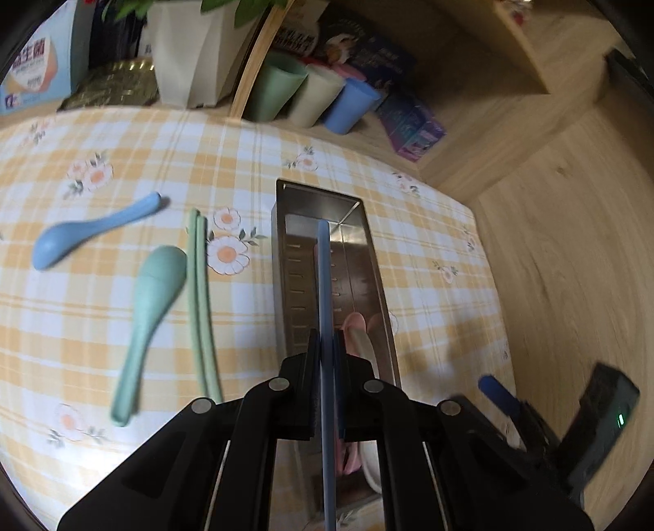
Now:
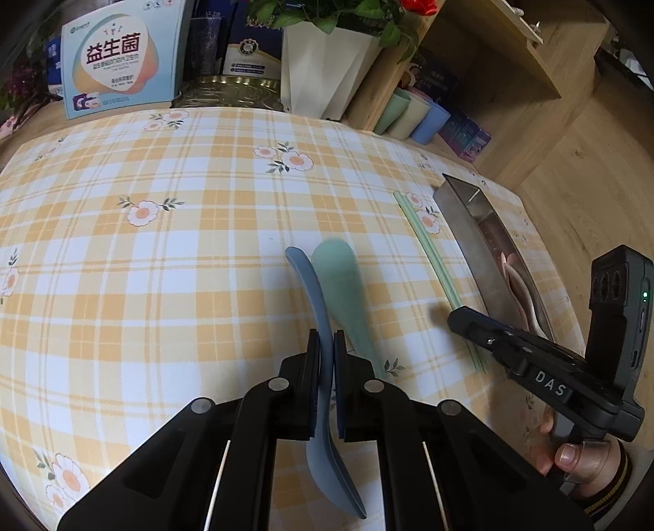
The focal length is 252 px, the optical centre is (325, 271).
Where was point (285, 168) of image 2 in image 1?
[79, 190]
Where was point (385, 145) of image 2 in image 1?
[240, 137]
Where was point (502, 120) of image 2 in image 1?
[463, 114]
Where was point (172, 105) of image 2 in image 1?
[62, 105]
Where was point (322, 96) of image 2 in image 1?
[182, 81]
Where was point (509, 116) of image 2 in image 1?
[474, 110]
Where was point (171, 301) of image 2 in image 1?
out of view
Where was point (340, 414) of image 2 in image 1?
on the gripper
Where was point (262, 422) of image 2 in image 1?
on the gripper
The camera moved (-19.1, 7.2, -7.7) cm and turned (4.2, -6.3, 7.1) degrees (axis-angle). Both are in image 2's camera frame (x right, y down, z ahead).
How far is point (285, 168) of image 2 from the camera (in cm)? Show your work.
In image 1: (79, 190)
Lens distortion: too large to triangulate
Depth ≈ 25.5 cm
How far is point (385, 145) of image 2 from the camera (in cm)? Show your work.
In image 1: (240, 137)
Lens distortion: too large to triangulate
Depth ≈ 36.9 cm
